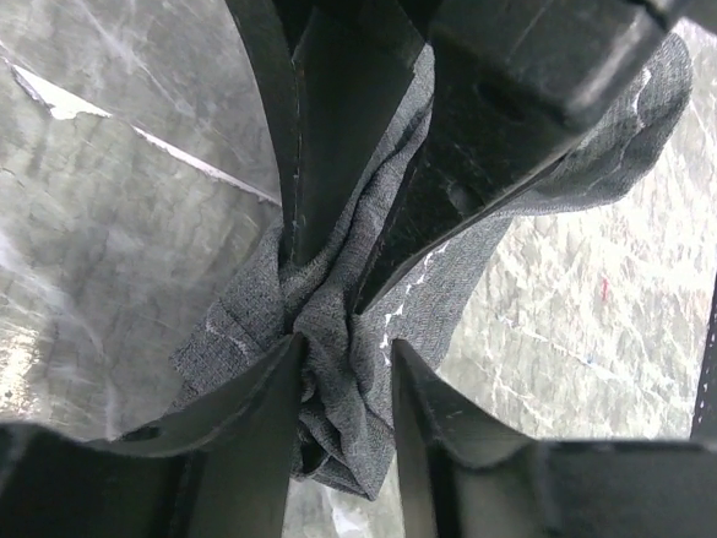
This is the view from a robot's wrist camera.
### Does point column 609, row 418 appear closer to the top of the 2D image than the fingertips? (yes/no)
No

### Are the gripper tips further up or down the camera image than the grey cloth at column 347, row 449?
Up

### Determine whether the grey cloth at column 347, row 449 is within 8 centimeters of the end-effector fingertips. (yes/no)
Yes

